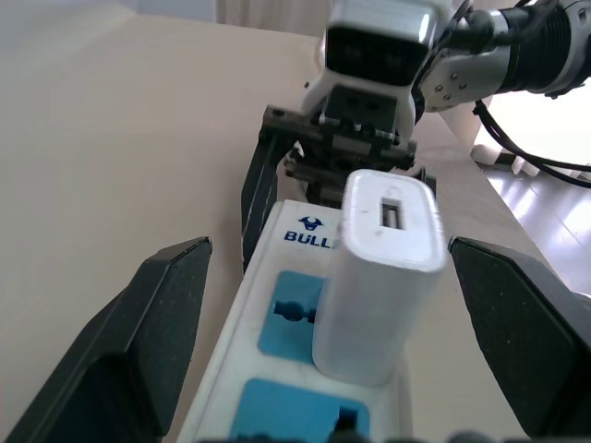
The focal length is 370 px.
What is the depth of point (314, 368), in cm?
11.6
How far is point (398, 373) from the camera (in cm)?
11.6
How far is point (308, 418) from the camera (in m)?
0.105
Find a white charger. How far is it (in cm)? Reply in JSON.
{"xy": [378, 278], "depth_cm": 8.8}
